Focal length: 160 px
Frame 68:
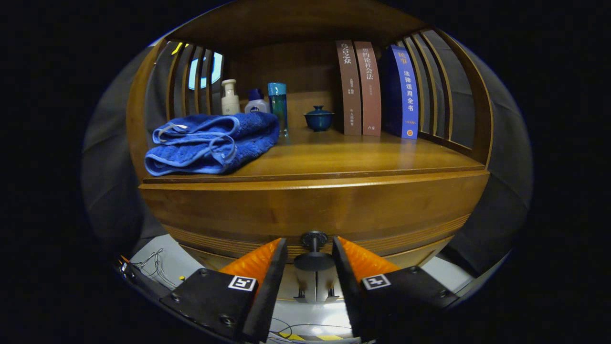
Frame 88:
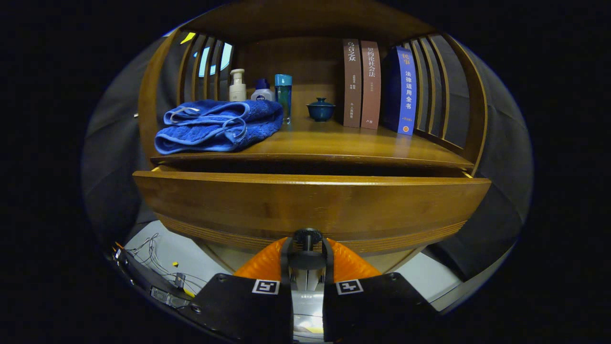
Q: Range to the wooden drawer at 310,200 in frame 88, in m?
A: 0.121
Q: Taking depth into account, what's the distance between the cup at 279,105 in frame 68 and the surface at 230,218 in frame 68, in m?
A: 0.274
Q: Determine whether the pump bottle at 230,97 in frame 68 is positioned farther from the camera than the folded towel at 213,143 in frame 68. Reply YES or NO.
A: YES
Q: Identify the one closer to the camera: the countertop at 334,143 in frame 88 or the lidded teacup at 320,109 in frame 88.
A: countertop
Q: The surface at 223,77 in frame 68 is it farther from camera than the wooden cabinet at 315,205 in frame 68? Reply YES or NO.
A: YES
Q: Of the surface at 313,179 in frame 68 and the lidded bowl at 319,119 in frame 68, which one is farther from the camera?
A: lidded bowl at 319,119 in frame 68
